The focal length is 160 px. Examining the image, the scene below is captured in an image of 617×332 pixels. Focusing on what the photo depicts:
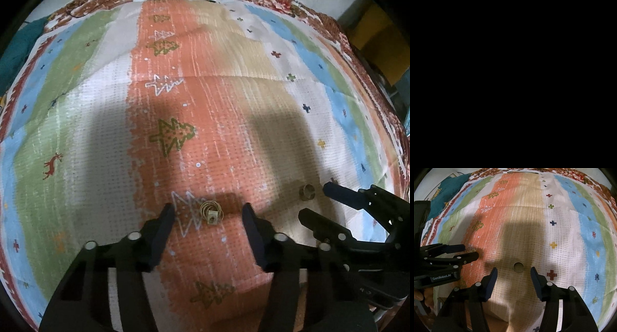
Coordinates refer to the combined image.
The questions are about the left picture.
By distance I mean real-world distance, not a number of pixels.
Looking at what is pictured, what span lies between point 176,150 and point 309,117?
18.6 cm

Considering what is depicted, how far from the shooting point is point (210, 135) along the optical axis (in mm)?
145

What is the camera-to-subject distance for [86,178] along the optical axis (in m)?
0.113

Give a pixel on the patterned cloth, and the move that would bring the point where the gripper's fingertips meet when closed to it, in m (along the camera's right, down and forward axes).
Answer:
(231, 115), offset (0.024, -0.090, 0.024)

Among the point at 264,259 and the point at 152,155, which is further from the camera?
the point at 152,155

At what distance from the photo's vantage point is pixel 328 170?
0.165 m

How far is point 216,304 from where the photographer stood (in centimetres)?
10.6

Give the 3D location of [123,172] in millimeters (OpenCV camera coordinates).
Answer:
(-73, 3, 122)

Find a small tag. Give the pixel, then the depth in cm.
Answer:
[211, 211], 12.8 cm

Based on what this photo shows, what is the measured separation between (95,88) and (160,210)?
15.6 cm

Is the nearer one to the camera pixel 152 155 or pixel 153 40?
pixel 152 155

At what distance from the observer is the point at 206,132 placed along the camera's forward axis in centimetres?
14.5

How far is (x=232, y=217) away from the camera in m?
0.130

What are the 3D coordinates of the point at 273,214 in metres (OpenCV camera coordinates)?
(0.063, 0.044, 0.138)

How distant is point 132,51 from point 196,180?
0.602 ft

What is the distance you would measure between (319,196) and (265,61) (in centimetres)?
21.3

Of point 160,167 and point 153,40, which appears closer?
point 160,167

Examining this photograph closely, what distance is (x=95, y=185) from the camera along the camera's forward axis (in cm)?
11.3

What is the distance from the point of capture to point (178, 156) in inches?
5.30
